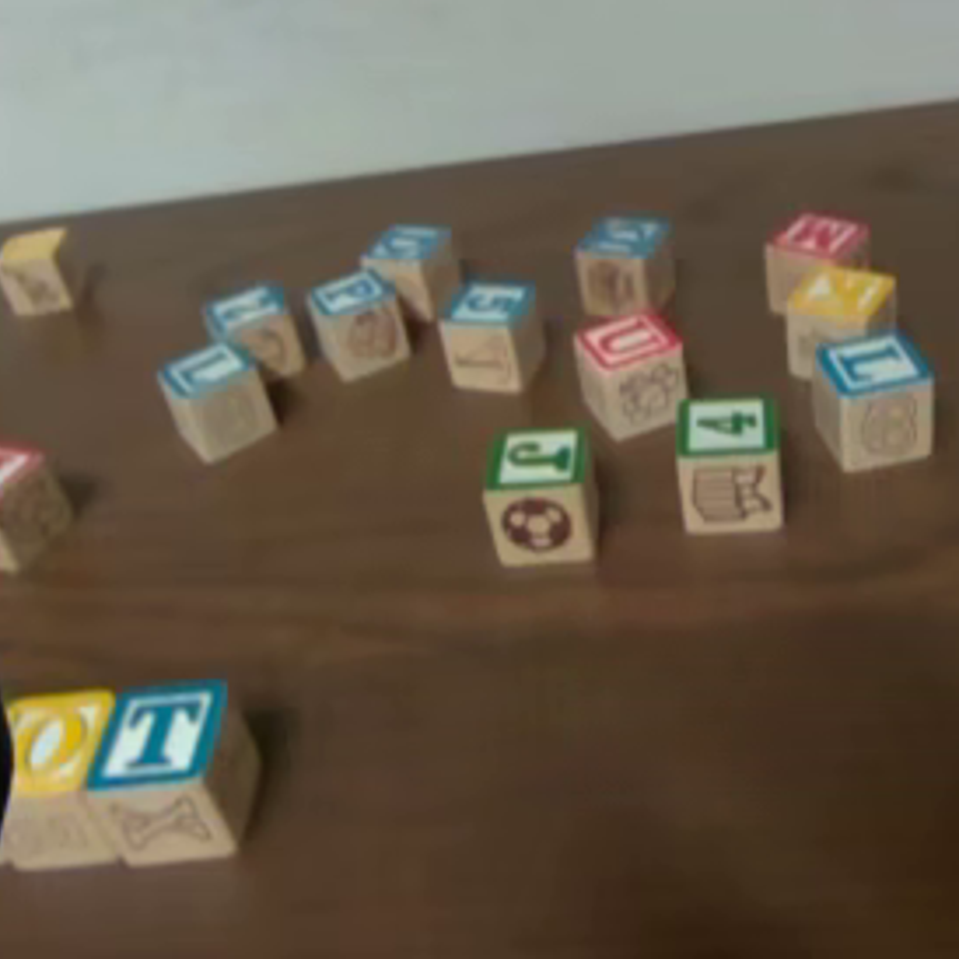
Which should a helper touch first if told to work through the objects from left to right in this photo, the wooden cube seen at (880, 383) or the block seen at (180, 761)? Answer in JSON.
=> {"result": "the block"}
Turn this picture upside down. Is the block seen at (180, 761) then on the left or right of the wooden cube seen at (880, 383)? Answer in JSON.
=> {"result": "right"}
